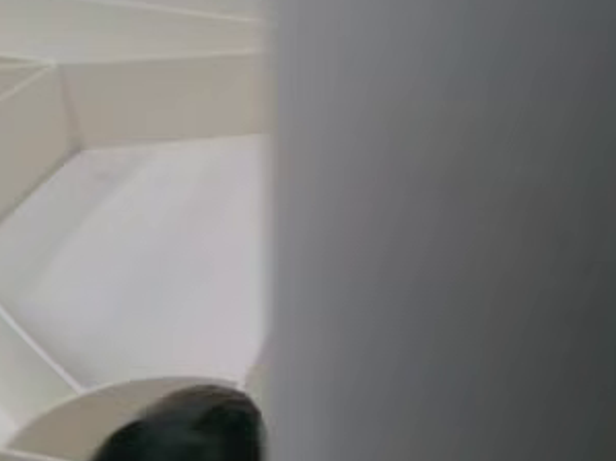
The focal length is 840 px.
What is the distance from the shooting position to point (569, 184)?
46 millimetres

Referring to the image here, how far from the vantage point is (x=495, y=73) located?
4.6 centimetres

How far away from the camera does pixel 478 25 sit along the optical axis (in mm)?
46

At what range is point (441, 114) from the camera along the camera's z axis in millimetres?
48

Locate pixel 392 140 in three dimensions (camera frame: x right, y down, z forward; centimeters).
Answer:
(0.5, -0.5, 5.0)

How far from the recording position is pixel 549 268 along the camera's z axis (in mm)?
48

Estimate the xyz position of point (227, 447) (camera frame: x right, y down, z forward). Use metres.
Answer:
(-0.007, 0.020, 0.077)

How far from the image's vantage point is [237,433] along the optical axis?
7.9 cm

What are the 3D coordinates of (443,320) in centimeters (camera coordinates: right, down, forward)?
(0.9, 0.6, 5.2)

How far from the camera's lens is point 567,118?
4.5 centimetres

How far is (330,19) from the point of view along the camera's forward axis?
0.052m

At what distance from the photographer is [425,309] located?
52mm
